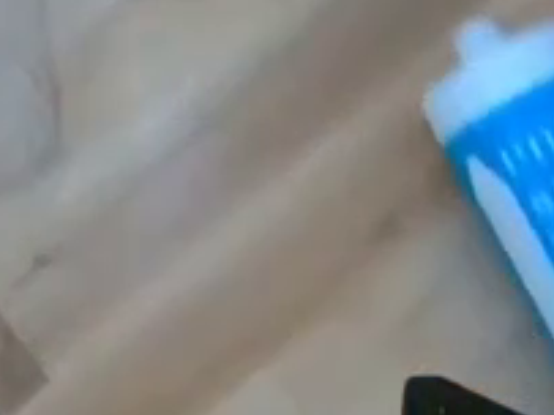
Along the camera's viewing axis, the spot at pixel 15,222 is 31.1 centimeters out.
The distance separating the spot at pixel 500,249 and the spot at pixel 380,233 is roughly 3.8 centimeters.
The direct distance between the spot at pixel 462,252 and the spot at pixel 492,25 works out to 7.2 centimeters.
Seen from the camera, the spot at pixel 522,236 lies at a depth of 27.0 centimeters.
The spot at pixel 500,249 appears at a camera distance of 30.6 centimeters.
Measured from the camera, the spot at pixel 492,25 is 29.0 centimeters away.
Seen from the camera, the spot at pixel 184,197 lies at a depth of 31.1 centimeters.
